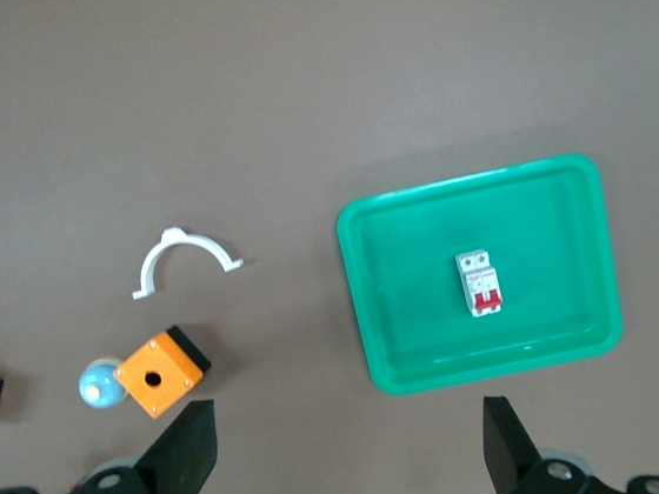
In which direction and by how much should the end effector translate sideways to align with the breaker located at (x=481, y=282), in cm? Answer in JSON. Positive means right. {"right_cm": 13.6}
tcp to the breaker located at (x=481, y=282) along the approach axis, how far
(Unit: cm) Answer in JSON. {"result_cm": 37.4}
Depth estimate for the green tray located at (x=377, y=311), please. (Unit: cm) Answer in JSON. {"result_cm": 61.0}
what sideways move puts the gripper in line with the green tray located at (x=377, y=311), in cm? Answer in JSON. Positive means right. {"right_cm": 1.2}
